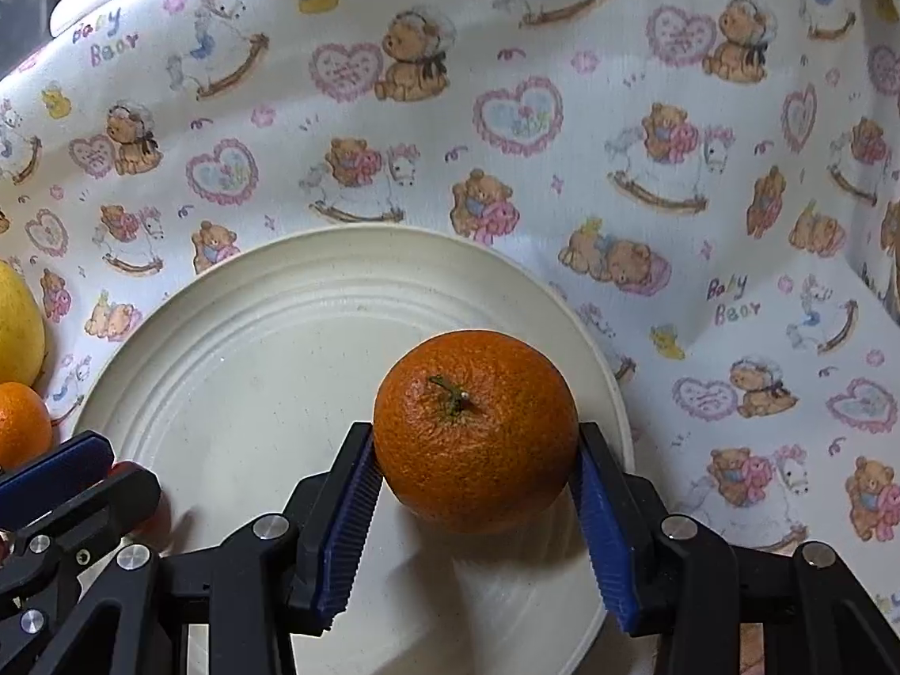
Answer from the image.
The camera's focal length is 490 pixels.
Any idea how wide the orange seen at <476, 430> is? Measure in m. about 0.045 meters
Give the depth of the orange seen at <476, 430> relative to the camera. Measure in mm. about 96 millimeters
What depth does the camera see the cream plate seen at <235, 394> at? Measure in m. about 0.167 meters
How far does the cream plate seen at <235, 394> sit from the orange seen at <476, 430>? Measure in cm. about 11.6 centimeters
